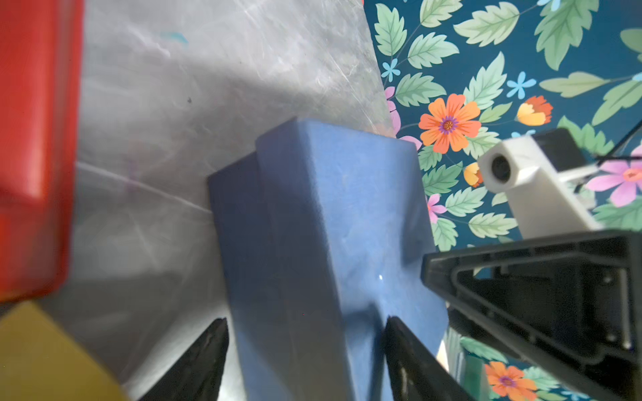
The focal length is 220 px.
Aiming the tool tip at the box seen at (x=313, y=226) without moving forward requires 0 cm right and 5 cm up.
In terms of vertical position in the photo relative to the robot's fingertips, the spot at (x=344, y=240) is further up.
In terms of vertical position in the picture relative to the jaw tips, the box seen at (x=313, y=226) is further up.
